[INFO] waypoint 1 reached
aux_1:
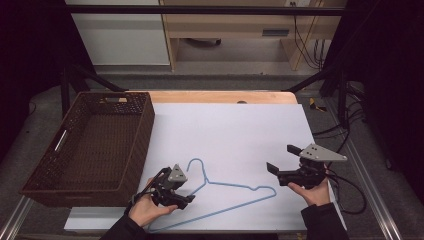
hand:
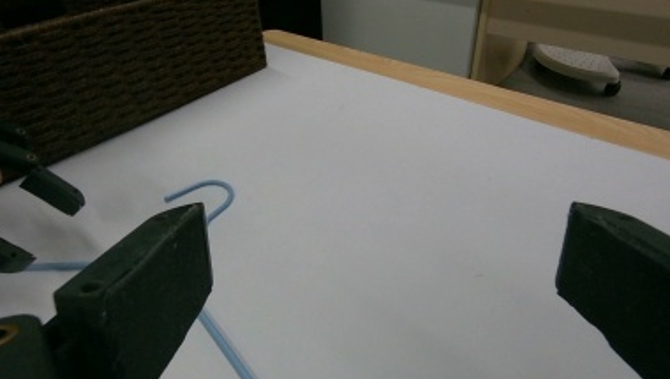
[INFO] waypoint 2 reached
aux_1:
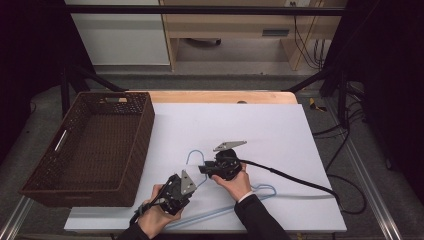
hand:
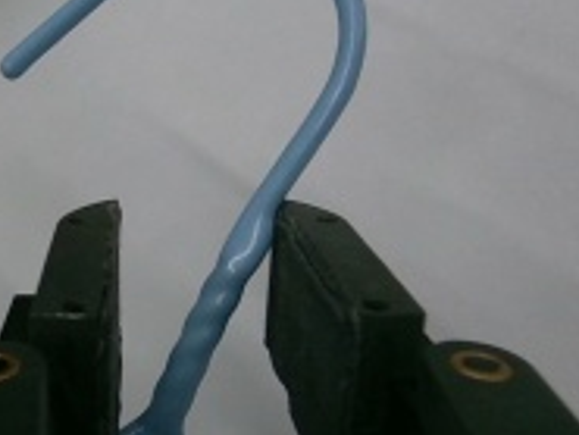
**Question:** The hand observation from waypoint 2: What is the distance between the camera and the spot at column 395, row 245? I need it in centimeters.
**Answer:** Somewhere near 16.1 cm.

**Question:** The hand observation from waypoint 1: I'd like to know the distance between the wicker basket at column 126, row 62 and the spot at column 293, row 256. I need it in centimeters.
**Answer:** Looks like 29.7 cm.

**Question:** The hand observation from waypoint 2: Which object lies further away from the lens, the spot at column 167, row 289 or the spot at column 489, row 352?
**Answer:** Looks like the spot at column 167, row 289.

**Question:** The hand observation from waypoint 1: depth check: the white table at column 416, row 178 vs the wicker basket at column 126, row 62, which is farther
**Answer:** The wicker basket is deeper.

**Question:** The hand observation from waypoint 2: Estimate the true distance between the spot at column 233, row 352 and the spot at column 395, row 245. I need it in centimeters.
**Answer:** Around 4.4 cm, point to point.

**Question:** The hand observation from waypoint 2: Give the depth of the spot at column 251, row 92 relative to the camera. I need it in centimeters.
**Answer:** The depth is 19.1 cm.

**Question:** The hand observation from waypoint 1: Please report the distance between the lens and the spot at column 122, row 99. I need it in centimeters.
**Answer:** 42.6 cm, roughly.

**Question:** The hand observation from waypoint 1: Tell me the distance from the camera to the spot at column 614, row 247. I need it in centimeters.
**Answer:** Looks like 7.5 cm.

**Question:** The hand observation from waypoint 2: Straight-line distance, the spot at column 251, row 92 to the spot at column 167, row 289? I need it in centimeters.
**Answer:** Close to 6.2 cm.

